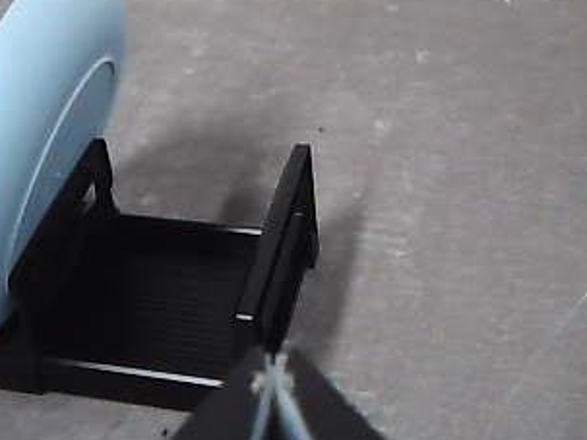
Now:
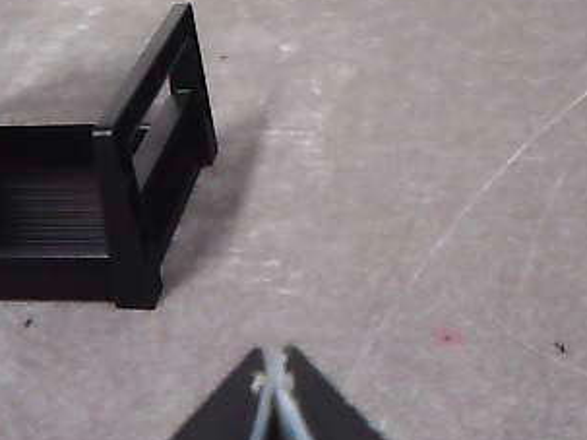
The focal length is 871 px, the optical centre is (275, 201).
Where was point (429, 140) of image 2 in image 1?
[509, 265]
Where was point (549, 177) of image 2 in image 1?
out of view
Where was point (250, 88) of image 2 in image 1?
[346, 174]
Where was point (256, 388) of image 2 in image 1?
on the gripper
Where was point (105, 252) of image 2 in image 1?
hidden
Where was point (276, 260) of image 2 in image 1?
[371, 391]
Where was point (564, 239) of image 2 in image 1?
out of view
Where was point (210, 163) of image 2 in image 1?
[311, 267]
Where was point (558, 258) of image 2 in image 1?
out of view
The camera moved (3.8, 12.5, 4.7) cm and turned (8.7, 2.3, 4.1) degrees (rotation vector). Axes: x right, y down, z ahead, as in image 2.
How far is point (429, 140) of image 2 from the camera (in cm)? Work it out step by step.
Match in image 1: (509, 265)
Lens distortion: small
With the camera's turn undone = (509, 265) rotated by (-8.7, -2.3, -4.1) degrees = (485, 383)
Parallax in y = 383 - 140 = 243 px
Pixels from centre = 383 - 201 = 182 px
Depth = (focal length * move down - pixels from centre * move ahead) / parallax = (871 * 12.5 - 182 * 4.7) / 243 = (10887.5 - 855.4) / 243 = 10032.1 / 243 = 41.3 cm
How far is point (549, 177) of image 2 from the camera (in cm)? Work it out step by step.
Match in image 1: out of view, so can't triangulate
Depth: about 37.5 cm
